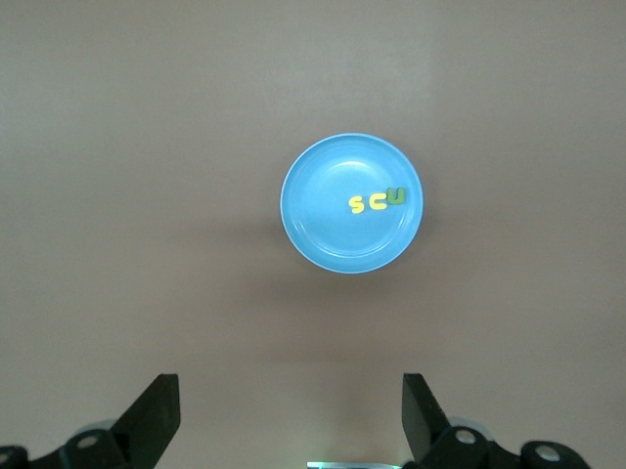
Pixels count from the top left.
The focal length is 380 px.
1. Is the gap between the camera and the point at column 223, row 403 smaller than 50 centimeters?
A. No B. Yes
A
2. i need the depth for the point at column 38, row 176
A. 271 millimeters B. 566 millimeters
B
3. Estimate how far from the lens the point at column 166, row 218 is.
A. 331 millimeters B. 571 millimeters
B
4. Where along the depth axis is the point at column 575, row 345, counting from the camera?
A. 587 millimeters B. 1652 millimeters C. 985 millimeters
A
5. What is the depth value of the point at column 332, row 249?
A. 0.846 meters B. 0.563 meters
B
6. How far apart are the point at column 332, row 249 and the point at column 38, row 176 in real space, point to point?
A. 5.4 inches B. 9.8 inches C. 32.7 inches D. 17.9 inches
D
